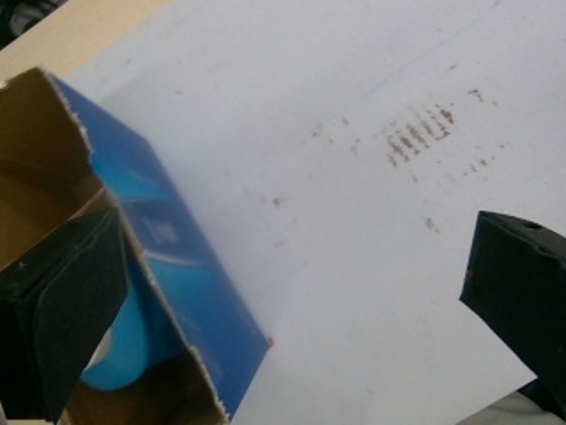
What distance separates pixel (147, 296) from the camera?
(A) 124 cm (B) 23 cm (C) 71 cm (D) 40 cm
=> B
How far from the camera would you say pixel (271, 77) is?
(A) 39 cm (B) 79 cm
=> A
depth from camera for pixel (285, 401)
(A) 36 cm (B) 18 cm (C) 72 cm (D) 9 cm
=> A
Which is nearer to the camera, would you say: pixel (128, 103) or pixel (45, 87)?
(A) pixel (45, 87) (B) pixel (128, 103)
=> A
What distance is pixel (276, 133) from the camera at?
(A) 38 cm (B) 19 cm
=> A
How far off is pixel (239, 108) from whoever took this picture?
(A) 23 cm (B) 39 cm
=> B
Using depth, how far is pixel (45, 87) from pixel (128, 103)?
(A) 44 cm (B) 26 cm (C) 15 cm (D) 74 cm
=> C
